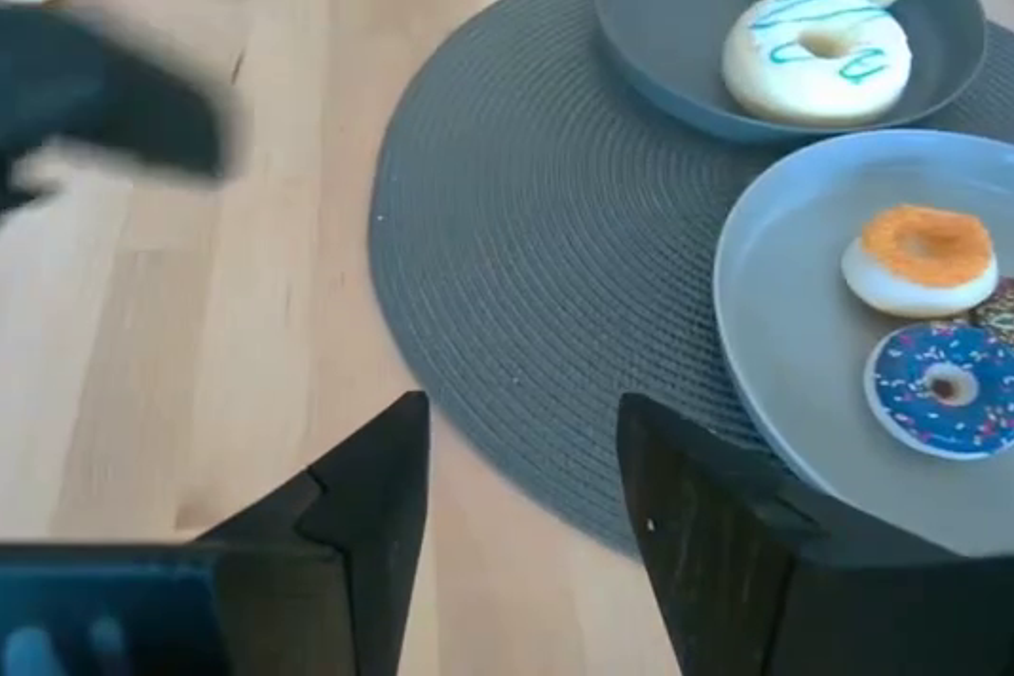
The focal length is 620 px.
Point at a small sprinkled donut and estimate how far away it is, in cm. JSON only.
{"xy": [950, 392], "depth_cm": 20.9}
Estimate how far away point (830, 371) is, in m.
0.237
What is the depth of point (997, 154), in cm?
26.2
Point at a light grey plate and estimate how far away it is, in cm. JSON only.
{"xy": [992, 506], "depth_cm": 20.9}
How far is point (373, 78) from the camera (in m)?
0.336
